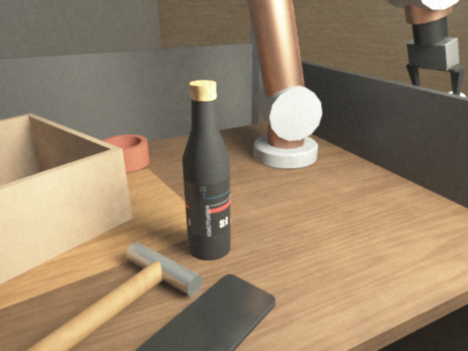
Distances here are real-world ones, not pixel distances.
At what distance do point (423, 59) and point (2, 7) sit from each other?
2981mm

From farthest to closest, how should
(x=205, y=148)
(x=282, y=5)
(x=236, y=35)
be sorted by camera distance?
(x=236, y=35) > (x=282, y=5) > (x=205, y=148)

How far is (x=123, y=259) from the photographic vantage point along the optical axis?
0.502m

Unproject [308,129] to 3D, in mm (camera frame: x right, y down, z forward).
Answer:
(150, -92, 741)

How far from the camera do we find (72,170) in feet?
1.613

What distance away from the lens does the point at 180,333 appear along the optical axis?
38.0 centimetres

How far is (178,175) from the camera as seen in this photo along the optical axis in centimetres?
73.9

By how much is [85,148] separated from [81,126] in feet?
1.635

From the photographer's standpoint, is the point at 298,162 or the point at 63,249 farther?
the point at 298,162

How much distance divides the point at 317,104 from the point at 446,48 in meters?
0.270

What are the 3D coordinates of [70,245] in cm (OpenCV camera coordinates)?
(-23.0, 9.8, 52.1)

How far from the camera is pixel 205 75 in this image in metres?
1.151

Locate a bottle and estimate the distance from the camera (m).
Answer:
(206, 178), 0.445 m

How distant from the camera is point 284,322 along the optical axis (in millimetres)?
402

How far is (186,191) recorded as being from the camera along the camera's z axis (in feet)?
1.535

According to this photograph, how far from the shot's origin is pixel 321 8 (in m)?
3.574

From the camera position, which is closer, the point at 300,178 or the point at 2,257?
the point at 2,257

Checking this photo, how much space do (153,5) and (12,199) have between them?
4.301 meters
